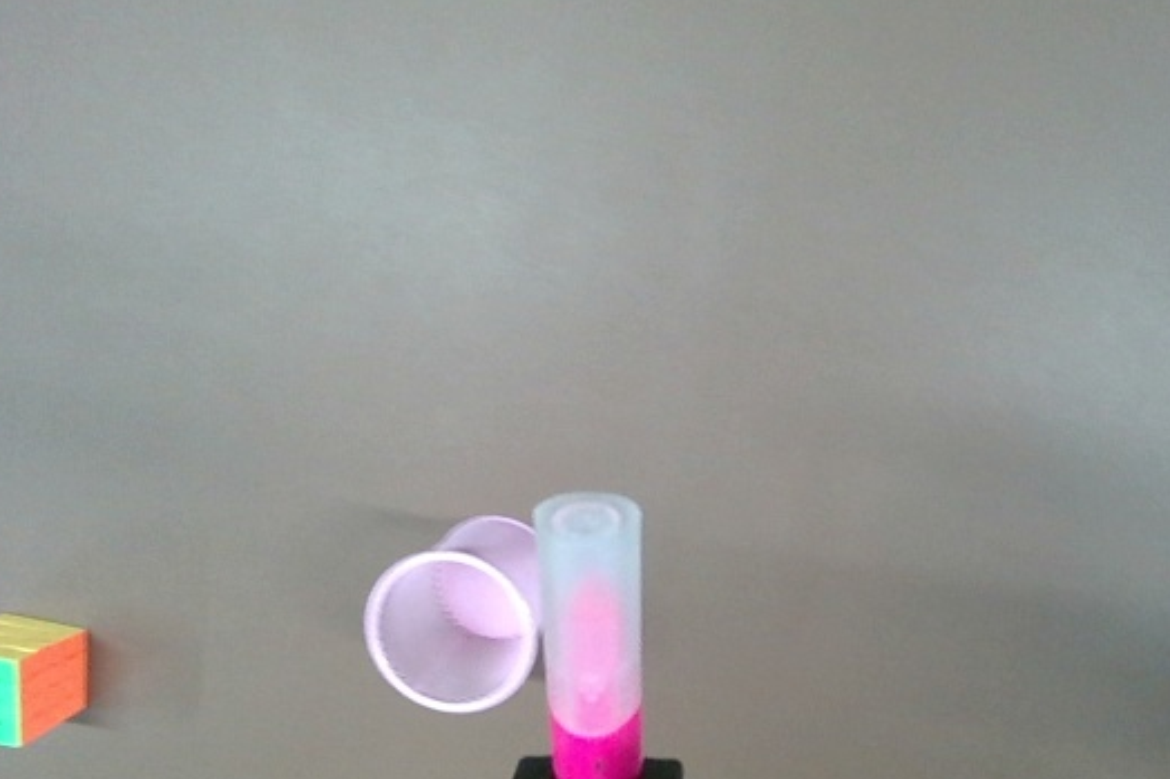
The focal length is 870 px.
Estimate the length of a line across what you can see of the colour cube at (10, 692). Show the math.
Actual span ≈ 8.7 cm
Opposite edges: (10, 614), (10, 744)
Span in the image = 744 − 614 = 130 px
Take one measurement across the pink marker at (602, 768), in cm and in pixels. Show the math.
Actual span ≈ 1.5 cm
Opposite edges: (555, 769), (639, 768)
Span in the image = √((639 − 555)² + (769 − 768)²) = 84 px
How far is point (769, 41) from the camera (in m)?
0.465
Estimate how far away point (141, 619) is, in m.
0.578
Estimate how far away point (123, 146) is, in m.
0.507
